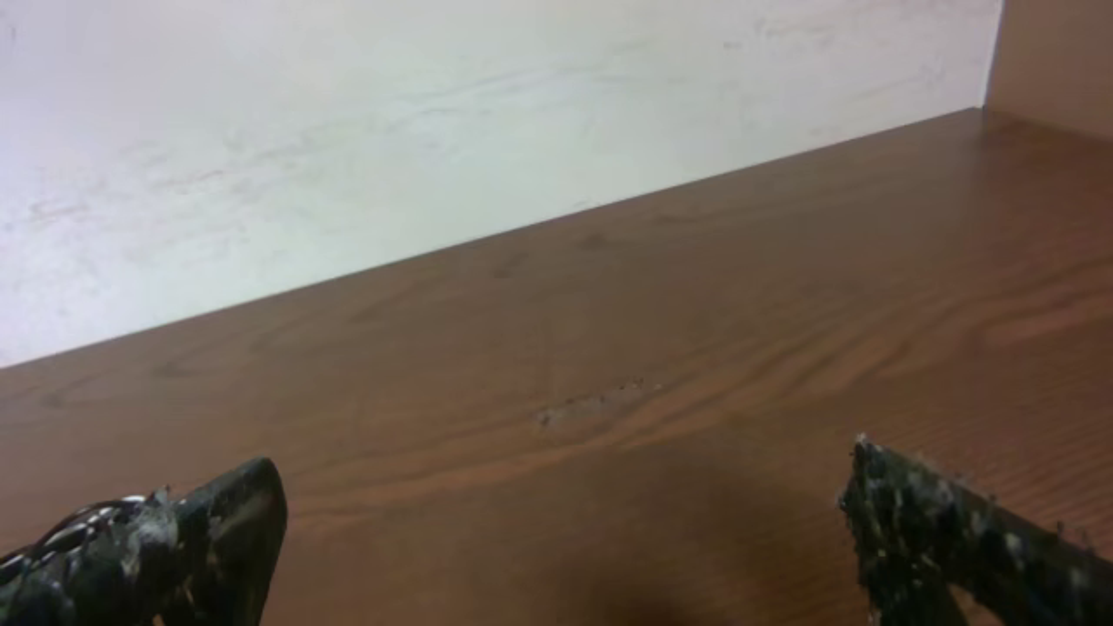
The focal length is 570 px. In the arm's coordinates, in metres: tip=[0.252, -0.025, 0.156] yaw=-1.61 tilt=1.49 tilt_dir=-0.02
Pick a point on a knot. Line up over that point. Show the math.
Knot: at (79, 520)
Spot straight below the gripper: below the image
Offset right in the image ≈ -0.331 m
Offset up in the image ≈ 0.166 m
Image right, in the arm's axes = (cos(yaw), sin(yaw)) = (cos(-1.61), sin(-1.61)) = (-0.039, -0.999)
Image up, in the arm's axes = (-sin(yaw), cos(yaw)) = (0.999, -0.039)
Move = offset right * image right + offset up * image up = -0.331 * (-0.039, -0.999) + 0.166 * (0.999, -0.039) = (0.179, 0.324) m
New position = tip + move = (0.252, -0.025) + (0.179, 0.324) = (0.431, 0.299) m
Length of the move = sqrt(0.179^2 + 0.324^2) = 0.370 m
Lined up to begin with (within 0.02 m)? 0.370 >= 0.02, so no
